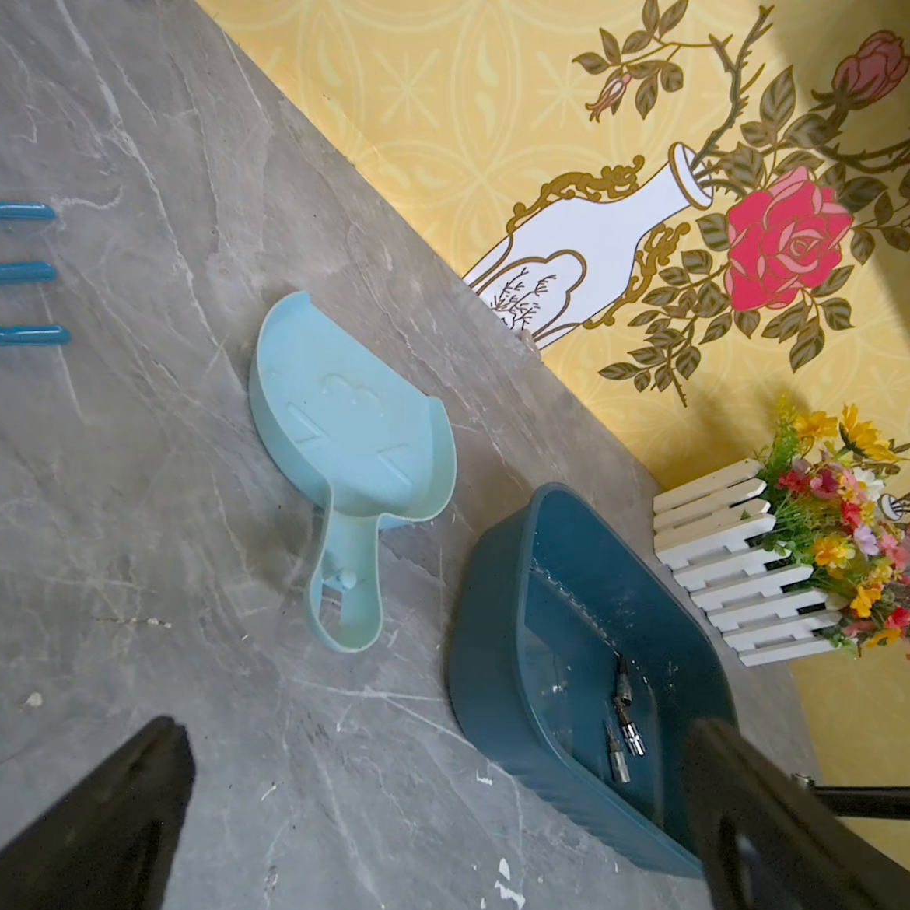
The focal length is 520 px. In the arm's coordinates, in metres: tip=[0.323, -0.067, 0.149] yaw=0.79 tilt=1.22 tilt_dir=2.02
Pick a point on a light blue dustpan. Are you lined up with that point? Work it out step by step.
Light blue dustpan: at (355, 432)
Spot straight below the gripper: (146, 795)
Gap right in the picture: about 0.069 m
Gap up in the picture: about 0.184 m
Picture right, in the arm's axes = (cos(yaw), sin(yaw)) = (cos(0.79), sin(0.79)) = (0.704, 0.710)
Picture up, in the arm's axes = (-sin(yaw), cos(yaw)) = (-0.710, 0.704)
Move = gap right * picture right + gap up * picture up = 0.069 * (0.704, 0.710) + 0.184 * (-0.710, 0.704) = (-0.082, 0.179) m
Goal = tip + move = (0.323, -0.067) + (-0.082, 0.179) = (0.241, 0.112) m
Length of the move = sqrt((-0.082)^2 + 0.179^2) = 0.197 m
Lined up (within 0.02 m)? 0.197 >= 0.02, so no
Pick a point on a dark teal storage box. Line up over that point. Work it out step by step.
Dark teal storage box: at (561, 597)
Spot straight below the gripper: (146, 795)
Gap right in the picture: about 0.271 m
Gap up in the picture: about 0.135 m
Picture right, in the arm's axes = (cos(yaw), sin(yaw)) = (cos(0.79), sin(0.79)) = (0.704, 0.710)
Picture up, in the arm's axes = (-sin(yaw), cos(yaw)) = (-0.710, 0.704)
Move = gap right * picture right + gap up * picture up = 0.271 * (0.704, 0.710) + 0.135 * (-0.710, 0.704) = (0.095, 0.287) m
Goal = tip + move = (0.323, -0.067) + (0.095, 0.287) = (0.418, 0.220) m
Length of the move = sqrt(0.095^2 + 0.287^2) = 0.302 m
Lined up already (within 0.02 m)? 0.302 >= 0.02, so no
